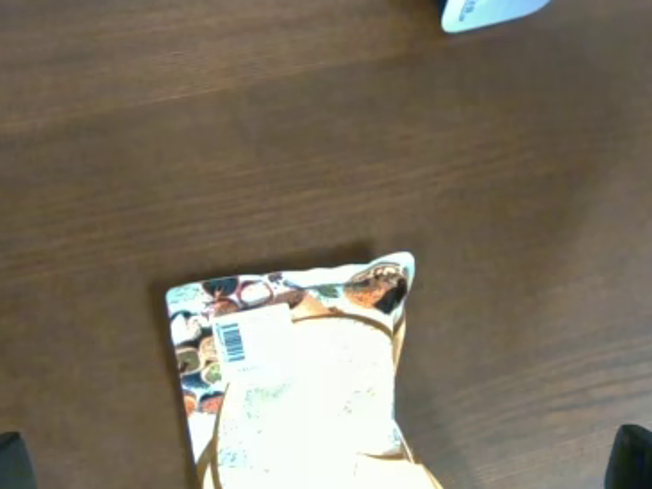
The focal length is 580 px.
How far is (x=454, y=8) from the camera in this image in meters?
0.395

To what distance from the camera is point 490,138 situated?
413 millimetres

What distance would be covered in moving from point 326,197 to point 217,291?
0.316ft

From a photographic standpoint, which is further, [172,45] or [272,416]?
[172,45]

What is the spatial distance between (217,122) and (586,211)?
265mm

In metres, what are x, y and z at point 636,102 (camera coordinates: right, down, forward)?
(0.231, -0.106, 0.431)

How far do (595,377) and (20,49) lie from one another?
1.459 ft

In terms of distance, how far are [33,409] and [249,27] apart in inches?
11.29

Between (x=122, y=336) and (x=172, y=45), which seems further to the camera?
(x=172, y=45)

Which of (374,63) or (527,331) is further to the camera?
(374,63)

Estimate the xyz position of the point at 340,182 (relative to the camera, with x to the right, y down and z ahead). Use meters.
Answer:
(0.010, -0.042, 0.394)

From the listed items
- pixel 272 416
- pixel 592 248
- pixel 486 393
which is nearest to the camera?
pixel 272 416

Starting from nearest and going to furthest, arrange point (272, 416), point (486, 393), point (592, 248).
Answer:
point (272, 416) < point (486, 393) < point (592, 248)

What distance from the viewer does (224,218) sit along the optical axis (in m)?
0.381

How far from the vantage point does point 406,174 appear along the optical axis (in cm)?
40.0

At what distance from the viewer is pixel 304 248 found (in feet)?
1.257

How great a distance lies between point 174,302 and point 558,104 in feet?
0.997

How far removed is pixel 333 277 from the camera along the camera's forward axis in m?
0.364

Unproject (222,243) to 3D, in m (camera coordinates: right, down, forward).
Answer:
(-0.067, -0.001, 0.378)

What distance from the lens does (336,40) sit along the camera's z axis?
414mm

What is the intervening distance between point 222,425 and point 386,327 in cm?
11.6

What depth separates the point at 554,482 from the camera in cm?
37.2

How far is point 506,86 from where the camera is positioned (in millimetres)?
422
